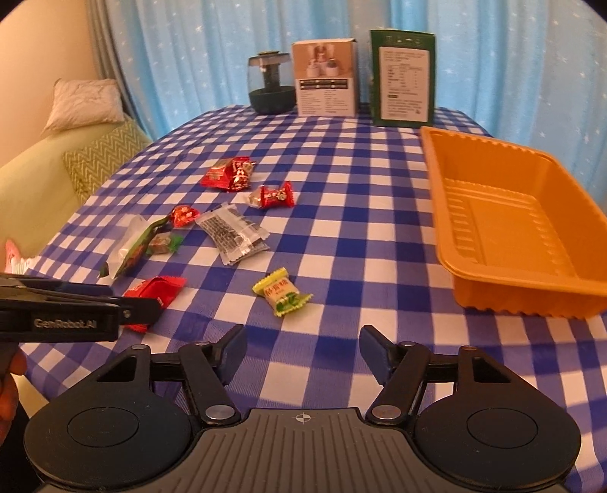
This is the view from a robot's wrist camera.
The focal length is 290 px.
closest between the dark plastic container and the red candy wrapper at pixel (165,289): red candy wrapper
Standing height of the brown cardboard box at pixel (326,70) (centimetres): 17
